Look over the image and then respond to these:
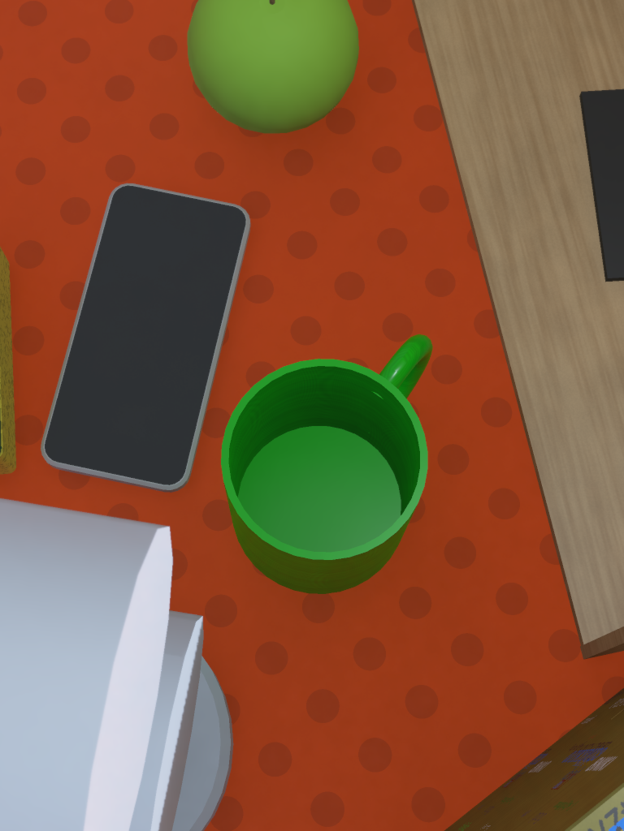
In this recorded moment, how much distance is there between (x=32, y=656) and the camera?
250 mm

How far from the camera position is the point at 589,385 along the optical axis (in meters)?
0.625

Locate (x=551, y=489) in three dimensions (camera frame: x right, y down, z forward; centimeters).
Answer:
(11.0, 3.4, 61.2)

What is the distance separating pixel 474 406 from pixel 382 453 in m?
0.051

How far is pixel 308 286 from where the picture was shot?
642mm

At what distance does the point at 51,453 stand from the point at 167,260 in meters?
0.107

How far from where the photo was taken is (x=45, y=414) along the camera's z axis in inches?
24.54

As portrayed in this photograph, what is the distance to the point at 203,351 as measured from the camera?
2.048 feet

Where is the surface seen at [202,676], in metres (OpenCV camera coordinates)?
(-0.046, 0.109, 0.559)

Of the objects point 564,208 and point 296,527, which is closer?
point 296,527

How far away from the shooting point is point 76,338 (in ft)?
2.050

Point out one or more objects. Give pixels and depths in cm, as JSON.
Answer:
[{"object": "mug", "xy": [327, 468], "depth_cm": 61.5}]

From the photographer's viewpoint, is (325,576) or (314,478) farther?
(314,478)

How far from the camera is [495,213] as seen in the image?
0.647 m

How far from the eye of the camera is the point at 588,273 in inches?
25.20

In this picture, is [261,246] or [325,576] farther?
[261,246]

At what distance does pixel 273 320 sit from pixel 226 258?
3.7cm
